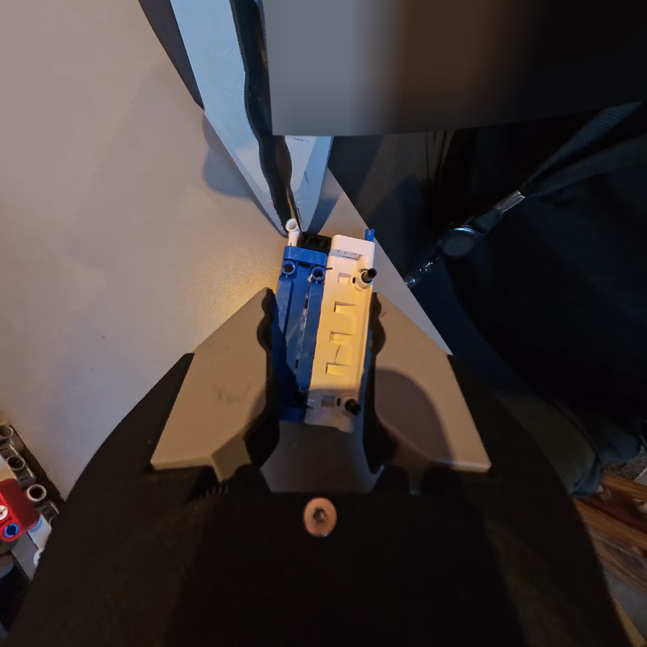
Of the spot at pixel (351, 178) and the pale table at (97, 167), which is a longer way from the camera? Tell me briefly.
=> The spot at pixel (351, 178), I'd say.
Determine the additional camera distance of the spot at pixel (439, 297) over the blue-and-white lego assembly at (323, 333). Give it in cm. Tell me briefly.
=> Just about 12.0 centimetres.
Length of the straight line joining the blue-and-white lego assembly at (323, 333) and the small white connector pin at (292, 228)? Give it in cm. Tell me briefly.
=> 6.0 centimetres
